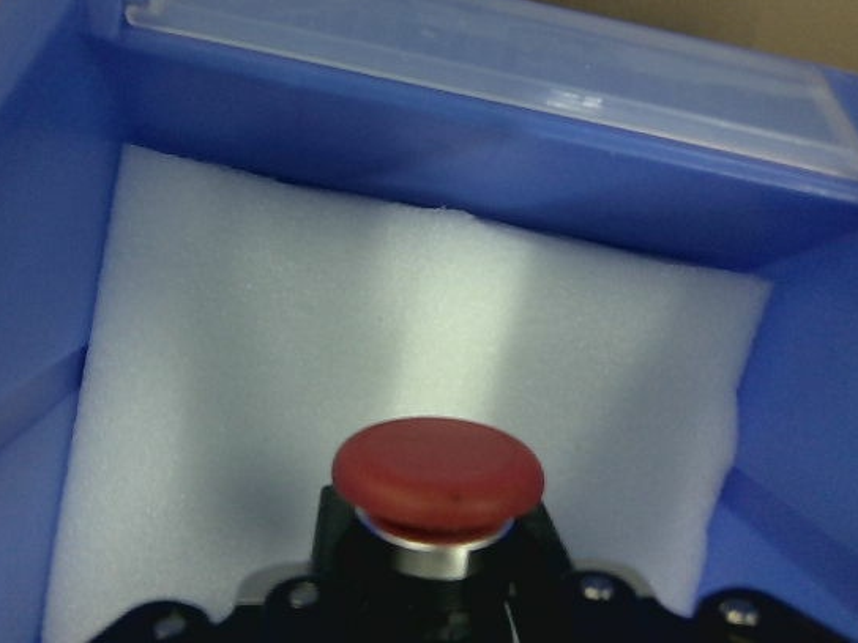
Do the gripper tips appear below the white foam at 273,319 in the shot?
yes
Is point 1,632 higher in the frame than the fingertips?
no
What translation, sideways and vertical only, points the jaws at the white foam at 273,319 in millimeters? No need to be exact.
left 38, then up 41
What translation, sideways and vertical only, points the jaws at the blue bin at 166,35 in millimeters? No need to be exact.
left 53, then up 104
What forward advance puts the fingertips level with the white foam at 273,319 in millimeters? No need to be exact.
33
